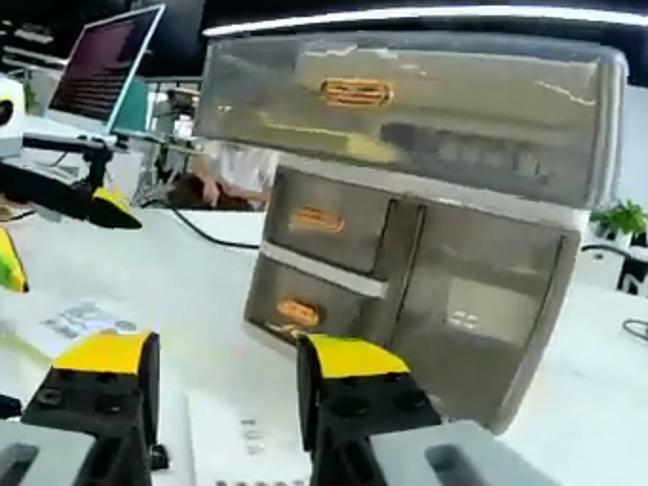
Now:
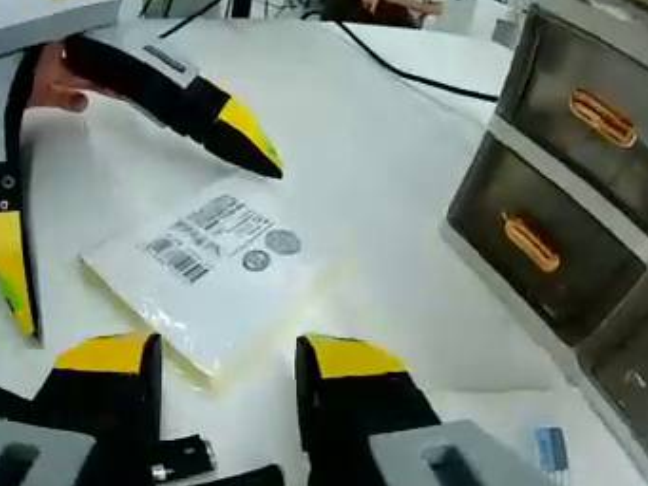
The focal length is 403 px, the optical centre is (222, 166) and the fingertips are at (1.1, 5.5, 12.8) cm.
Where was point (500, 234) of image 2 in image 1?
[278, 312]
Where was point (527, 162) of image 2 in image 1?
[285, 264]
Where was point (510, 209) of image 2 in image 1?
[283, 298]
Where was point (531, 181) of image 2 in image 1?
[292, 277]
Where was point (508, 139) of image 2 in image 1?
[272, 253]
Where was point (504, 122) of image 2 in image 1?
[268, 243]
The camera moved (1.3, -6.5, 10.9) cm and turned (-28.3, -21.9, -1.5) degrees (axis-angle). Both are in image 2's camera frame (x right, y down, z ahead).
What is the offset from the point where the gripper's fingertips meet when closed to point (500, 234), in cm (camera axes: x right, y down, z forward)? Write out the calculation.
In image 1: (278, 312)
Lens distortion: large, but it has little effect on this depth
Without the rotation = (278, 312) rotated by (28.3, 21.9, 1.5) degrees = (446, 113)
Shift in y = 113 - 234 = -121 px
Pixels from centre = 113 - 166 = -53 px
Depth = (focal length * move down - pixels from centre * move ahead) / shift = (403 * (-6.5) - (-53) * 10.9) / (-121) = (-2619.5 - (-577.7)) / (-121) = -2041.8 / (-121) = 16.9 cm
Right of the camera: about 14.3 cm
Down from the camera: about 3.5 cm
From the fingertips = (right, down, depth) - fingertips = (14.3, 3.5, 16.9) - (1.1, 5.5, 12.8) = (13.2, -2.0, 4.1) cm
If I closed now, would that point be between the fingertips? no
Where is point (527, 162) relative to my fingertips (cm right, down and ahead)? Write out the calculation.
In image 1: (285, 264)
Lens distortion: large, but it has little effect on this depth
Without the rotation = (285, 264) rotated by (28.3, 21.9, 1.5) degrees = (465, 62)
Shift in y = 62 - 162 = -100 px
Pixels from centre = 62 - 166 = -104 px
Depth = (focal length * move down - pixels from centre * move ahead) / shift = (403 * (-6.5) - (-104) * 10.9) / (-100) = (-2619.5 - (-1133.6)) / (-100) = -1485.9 / (-100) = 14.9 cm
Right of the camera: about 14.3 cm
Down from the camera: about -0.2 cm
From the fingertips = (right, down, depth) - fingertips = (14.3, -0.2, 14.9) - (1.1, 5.5, 12.8) = (13.2, -5.7, 2.1) cm
If I closed now, would that point be between the fingertips? no
